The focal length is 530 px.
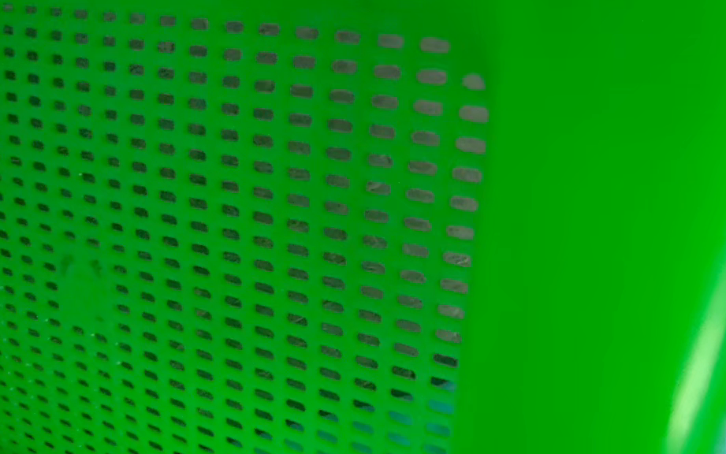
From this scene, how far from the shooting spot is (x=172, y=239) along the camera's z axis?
0.560ft

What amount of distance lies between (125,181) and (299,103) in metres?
0.07

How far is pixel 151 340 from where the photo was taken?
17.9cm

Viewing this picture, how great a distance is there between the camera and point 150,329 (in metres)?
0.18

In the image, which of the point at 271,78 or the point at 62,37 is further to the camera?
the point at 62,37

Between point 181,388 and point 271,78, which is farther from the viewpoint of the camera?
point 181,388

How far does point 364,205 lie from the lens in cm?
13.3

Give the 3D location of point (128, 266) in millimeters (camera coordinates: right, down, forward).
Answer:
(-70, 13, 178)

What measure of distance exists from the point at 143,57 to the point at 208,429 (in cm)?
10.3

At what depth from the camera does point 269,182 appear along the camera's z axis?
0.479 feet

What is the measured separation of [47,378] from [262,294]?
0.10 m

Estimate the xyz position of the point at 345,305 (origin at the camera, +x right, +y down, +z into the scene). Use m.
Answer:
(-0.004, 0.020, 0.139)

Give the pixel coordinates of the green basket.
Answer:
(591,243)

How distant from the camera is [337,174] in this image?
0.14 meters

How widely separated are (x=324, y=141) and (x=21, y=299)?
0.449 feet

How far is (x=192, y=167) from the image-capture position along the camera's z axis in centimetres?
15.9

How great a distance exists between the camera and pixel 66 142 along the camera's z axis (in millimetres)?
183
